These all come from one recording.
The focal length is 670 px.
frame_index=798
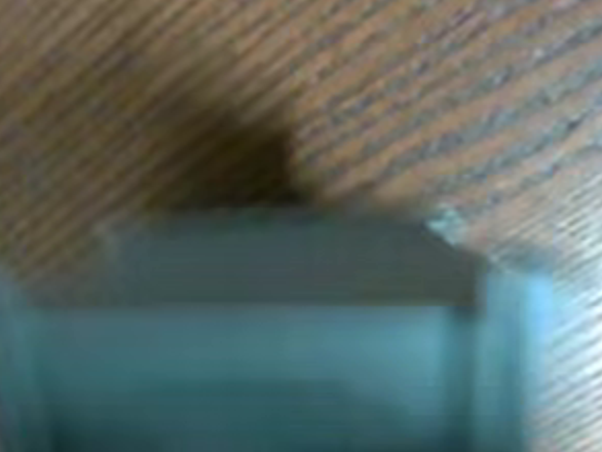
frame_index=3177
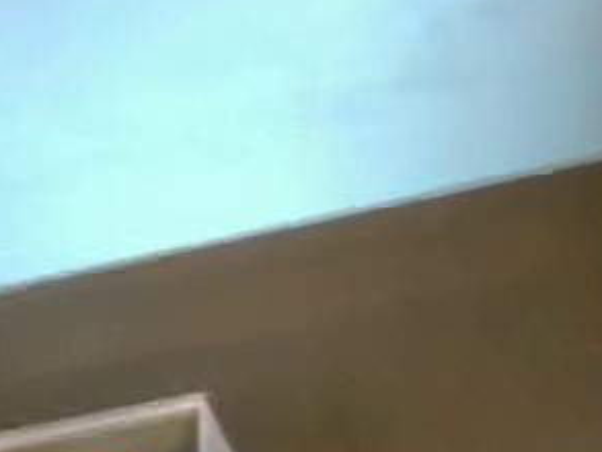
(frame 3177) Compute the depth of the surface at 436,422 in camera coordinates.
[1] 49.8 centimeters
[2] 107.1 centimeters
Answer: [1]
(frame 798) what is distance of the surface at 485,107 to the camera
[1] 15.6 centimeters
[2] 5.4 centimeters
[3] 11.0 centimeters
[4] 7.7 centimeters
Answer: [3]
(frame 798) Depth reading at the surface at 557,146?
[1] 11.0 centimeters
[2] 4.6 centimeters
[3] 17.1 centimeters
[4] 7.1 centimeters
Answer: [1]
